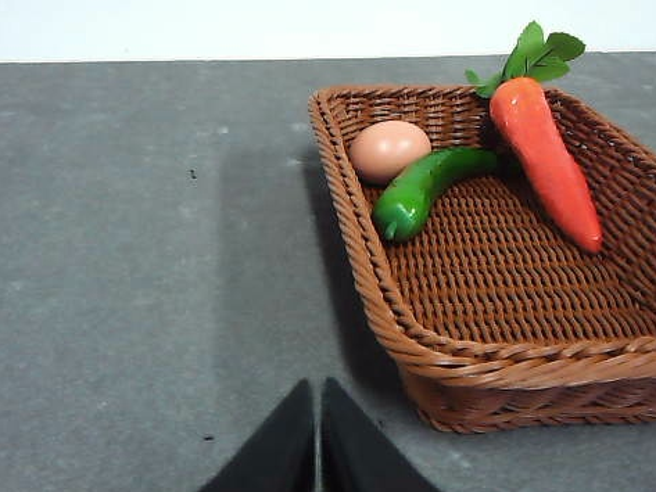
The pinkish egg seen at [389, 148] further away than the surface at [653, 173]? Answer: yes
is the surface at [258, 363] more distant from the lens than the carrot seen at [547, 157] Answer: no
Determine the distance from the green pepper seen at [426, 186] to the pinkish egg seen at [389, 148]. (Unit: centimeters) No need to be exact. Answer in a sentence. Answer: In the real scene, the green pepper seen at [426, 186] and the pinkish egg seen at [389, 148] are separated by 5 cm, point to point.
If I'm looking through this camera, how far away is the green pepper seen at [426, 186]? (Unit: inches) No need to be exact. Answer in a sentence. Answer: The estimated depth of the green pepper seen at [426, 186] from the camera is 15 in.
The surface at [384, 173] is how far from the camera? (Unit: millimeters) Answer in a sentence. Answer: The surface at [384, 173] sits 422 mm from the camera.
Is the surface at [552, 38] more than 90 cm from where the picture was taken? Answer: no
